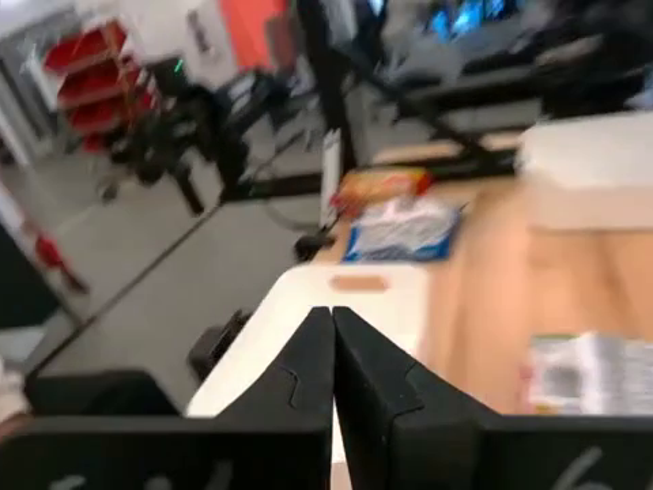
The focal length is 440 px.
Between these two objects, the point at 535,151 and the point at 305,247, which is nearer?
the point at 535,151

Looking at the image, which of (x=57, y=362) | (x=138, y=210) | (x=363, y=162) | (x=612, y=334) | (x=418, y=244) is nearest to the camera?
(x=612, y=334)

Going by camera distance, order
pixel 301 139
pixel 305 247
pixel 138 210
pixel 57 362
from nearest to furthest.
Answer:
pixel 305 247 → pixel 57 362 → pixel 138 210 → pixel 301 139

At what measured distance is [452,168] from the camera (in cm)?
69.9

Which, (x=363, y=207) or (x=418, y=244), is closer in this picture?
(x=418, y=244)

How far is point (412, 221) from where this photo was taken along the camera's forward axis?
55.8cm

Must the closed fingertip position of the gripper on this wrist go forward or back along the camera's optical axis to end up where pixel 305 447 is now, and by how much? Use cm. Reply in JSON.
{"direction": "back", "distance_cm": 7.4}

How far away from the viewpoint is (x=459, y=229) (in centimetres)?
57.3

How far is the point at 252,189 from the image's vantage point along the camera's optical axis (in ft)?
2.777

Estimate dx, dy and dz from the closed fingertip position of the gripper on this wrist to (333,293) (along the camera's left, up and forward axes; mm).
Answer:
(-4, -26, 305)

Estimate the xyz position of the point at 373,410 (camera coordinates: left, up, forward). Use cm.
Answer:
(-0.7, -2.5, 6.8)

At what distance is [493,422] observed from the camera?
36mm

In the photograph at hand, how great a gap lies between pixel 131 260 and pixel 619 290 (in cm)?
278.0

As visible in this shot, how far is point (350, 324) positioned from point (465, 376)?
0.312 m

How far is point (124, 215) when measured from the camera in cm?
352.7

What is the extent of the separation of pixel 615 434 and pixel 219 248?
8.643 ft

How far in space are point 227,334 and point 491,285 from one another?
0.888 ft

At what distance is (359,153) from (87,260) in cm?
277.8

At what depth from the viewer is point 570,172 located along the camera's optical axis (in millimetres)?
565

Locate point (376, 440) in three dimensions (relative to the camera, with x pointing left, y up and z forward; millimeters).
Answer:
(-7, -30, 67)

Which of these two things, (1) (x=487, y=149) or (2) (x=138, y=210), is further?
(2) (x=138, y=210)

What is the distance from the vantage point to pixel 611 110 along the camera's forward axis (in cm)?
60.5

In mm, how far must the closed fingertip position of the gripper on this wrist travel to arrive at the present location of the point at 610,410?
243

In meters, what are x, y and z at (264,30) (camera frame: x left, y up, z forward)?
(0.522, 1.791, 3.668)

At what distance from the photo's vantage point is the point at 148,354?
73.07 inches

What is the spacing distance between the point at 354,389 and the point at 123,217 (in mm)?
3845

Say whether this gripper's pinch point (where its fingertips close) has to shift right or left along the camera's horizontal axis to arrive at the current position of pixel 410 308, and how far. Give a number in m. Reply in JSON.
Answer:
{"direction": "right", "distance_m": 0.065}
